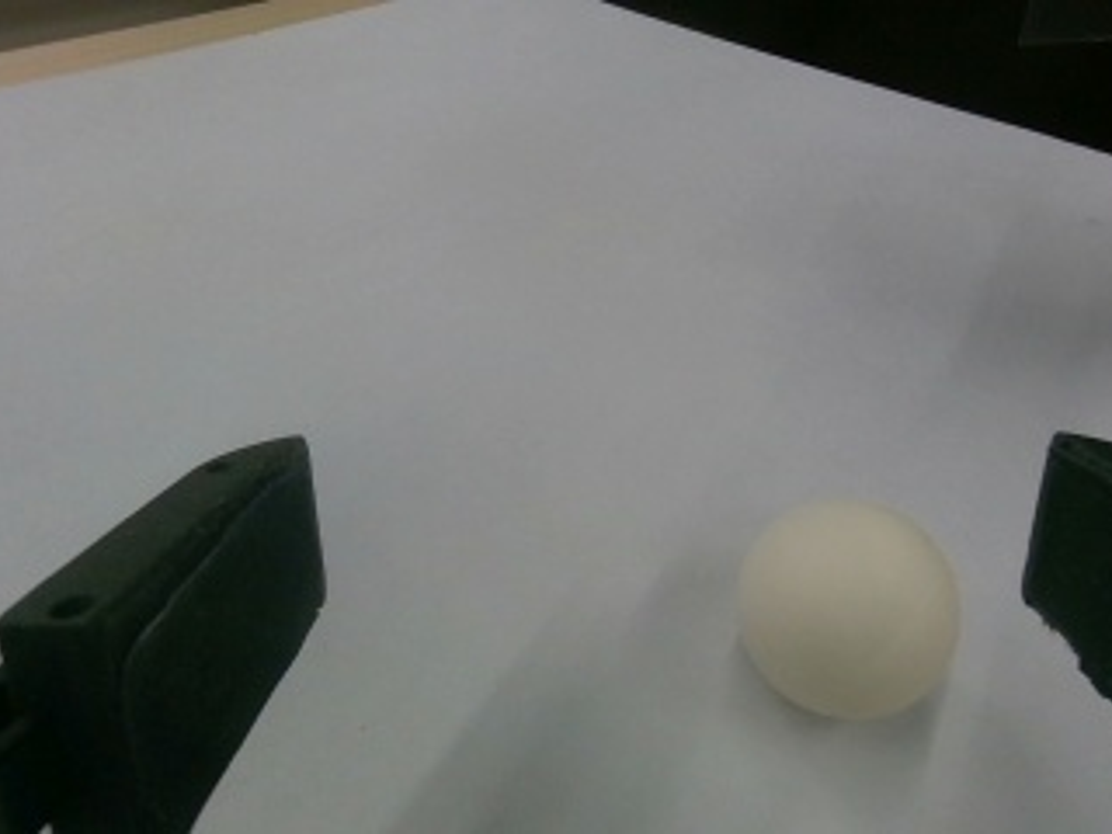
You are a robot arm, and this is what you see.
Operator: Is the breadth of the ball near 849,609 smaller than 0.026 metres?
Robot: Nope
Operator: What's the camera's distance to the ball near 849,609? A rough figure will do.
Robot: Approximately 13 centimetres.
